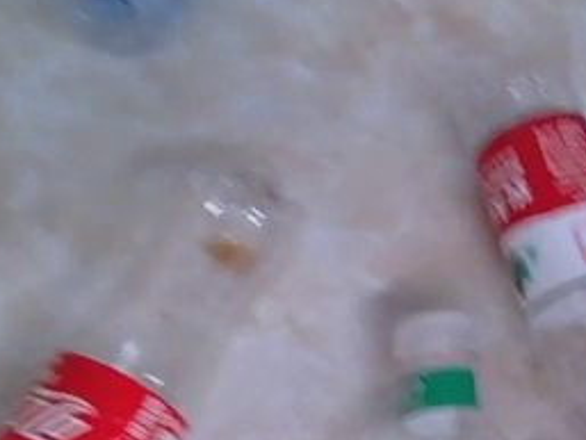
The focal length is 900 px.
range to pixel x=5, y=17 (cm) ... 50.2
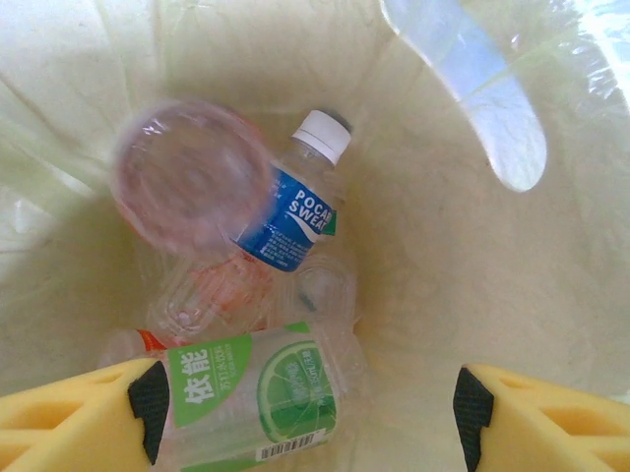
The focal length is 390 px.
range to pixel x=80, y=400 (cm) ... 7.1
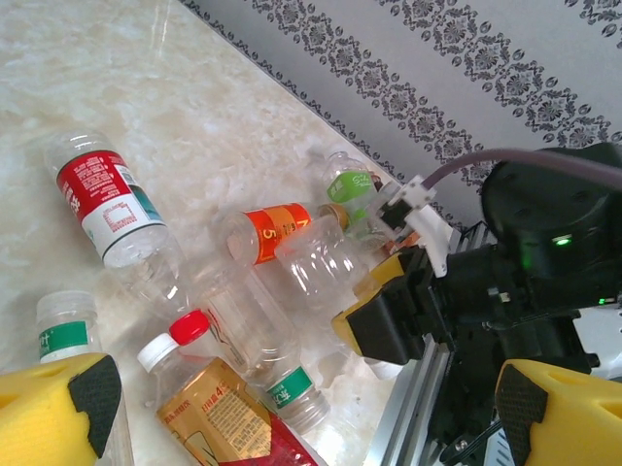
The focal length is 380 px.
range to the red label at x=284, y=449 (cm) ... 28.1
